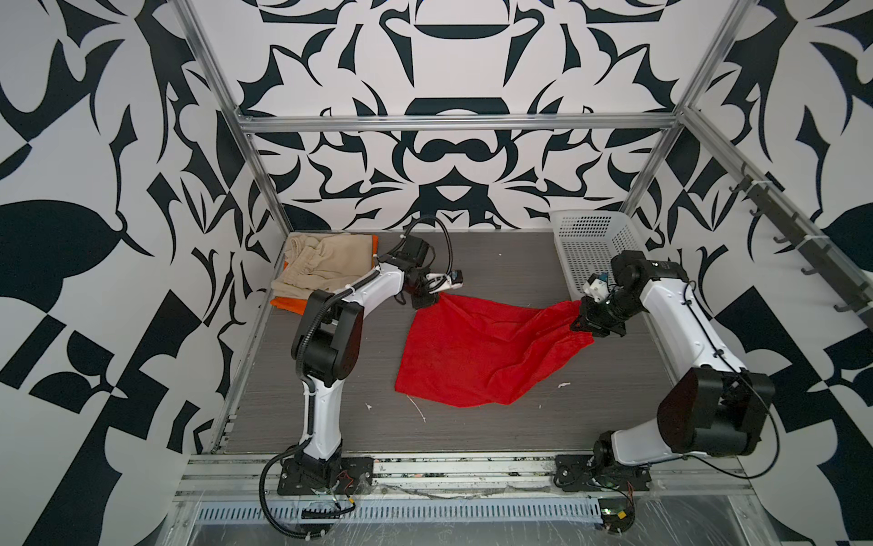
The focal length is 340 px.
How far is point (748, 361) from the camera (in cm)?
45.5
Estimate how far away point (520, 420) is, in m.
0.838
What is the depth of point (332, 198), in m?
1.189
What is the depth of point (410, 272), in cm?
74.7
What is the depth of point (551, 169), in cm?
110.7
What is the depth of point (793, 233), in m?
0.610
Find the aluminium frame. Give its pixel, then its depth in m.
(800, 226), 0.618 m
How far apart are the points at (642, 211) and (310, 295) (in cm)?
109.5
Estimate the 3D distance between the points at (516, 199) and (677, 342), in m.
0.772
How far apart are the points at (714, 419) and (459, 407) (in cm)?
53.2
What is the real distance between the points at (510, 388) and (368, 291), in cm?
43.6
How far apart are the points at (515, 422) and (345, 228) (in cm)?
87.1
